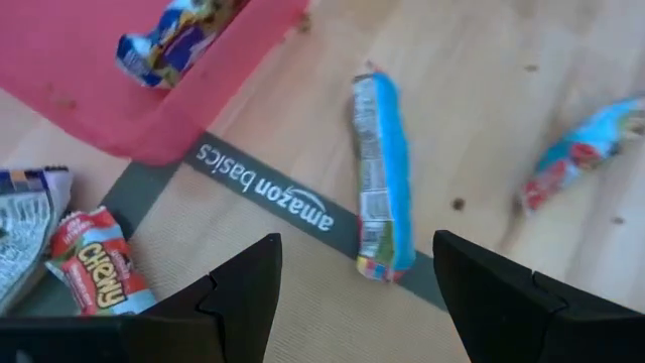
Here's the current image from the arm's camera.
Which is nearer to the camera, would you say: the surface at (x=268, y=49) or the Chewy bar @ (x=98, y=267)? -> the Chewy bar @ (x=98, y=267)
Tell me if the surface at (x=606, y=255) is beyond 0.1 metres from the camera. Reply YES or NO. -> YES
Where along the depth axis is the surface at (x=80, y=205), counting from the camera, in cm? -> ~18.3 centimetres
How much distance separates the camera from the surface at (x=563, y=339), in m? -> ~0.055 metres
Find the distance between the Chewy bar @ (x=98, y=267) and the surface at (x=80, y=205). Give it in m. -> ~0.048 metres
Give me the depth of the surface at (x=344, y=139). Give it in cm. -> ~21.3 centimetres
